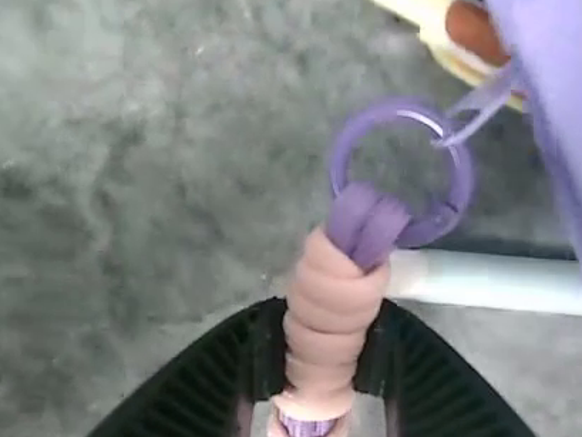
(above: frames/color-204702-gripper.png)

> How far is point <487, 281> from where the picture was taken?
Approx. 5.5 in.
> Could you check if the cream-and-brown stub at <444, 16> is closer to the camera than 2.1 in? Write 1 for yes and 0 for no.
0
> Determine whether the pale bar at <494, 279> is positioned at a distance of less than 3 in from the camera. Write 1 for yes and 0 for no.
0
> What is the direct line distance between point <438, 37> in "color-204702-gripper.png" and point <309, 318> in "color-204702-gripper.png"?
Approx. 2.2 in.
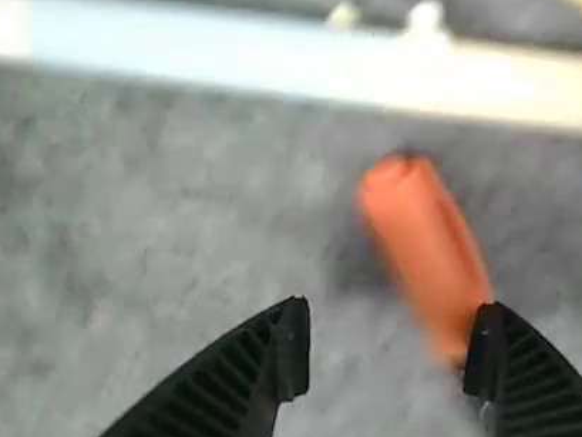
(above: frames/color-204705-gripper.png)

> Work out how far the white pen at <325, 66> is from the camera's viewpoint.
Approx. 4.3 in.
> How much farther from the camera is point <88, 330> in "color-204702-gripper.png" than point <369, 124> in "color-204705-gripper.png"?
2.1 in.
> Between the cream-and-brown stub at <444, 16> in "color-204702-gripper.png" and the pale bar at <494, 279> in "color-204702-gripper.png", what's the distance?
Approx. 2.3 in.
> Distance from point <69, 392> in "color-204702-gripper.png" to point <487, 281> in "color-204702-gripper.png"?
Approx. 4.7 in.
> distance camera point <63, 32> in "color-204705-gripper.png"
Approx. 4.4 in.
